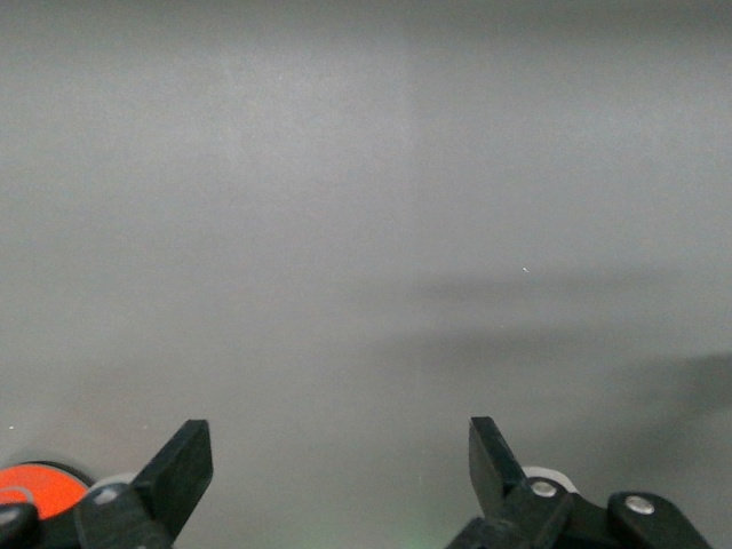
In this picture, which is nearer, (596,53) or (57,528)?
(57,528)

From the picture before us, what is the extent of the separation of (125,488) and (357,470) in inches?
21.39

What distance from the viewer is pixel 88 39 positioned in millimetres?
494

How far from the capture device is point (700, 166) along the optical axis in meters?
0.523

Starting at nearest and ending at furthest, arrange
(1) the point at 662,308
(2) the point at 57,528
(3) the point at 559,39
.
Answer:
1. (2) the point at 57,528
2. (3) the point at 559,39
3. (1) the point at 662,308

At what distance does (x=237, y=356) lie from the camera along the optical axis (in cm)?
57.6

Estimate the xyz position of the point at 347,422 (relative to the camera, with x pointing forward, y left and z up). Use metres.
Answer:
(0.595, 0.030, -0.192)

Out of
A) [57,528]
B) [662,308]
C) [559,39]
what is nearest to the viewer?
[57,528]

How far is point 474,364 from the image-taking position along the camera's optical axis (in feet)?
1.893

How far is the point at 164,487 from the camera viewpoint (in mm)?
118

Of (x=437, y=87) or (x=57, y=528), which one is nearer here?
(x=57, y=528)

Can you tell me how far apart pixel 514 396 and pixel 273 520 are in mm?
382

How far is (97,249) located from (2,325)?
0.549 feet

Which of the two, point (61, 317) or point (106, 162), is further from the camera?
point (61, 317)

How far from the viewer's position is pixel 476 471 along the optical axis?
14.2cm

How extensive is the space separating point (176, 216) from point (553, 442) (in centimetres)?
57.3

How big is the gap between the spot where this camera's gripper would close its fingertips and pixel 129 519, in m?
0.080

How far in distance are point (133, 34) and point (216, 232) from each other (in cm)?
23.6

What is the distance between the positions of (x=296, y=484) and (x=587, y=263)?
48.7 centimetres

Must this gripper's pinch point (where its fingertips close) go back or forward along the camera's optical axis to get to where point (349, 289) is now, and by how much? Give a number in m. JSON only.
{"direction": "forward", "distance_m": 0.392}

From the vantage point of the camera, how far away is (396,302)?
56.0 cm

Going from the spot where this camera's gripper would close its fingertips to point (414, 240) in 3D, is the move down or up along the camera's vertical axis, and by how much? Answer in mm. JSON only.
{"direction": "up", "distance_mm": 109}

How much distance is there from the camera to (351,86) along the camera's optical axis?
505mm

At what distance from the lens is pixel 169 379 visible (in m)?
0.583

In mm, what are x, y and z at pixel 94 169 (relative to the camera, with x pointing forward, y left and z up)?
(525, 329, 131)

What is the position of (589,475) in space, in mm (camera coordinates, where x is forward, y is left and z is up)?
(612, -306, -273)

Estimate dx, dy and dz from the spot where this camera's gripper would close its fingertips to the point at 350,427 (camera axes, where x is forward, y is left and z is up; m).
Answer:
(0.433, 0.015, -0.137)
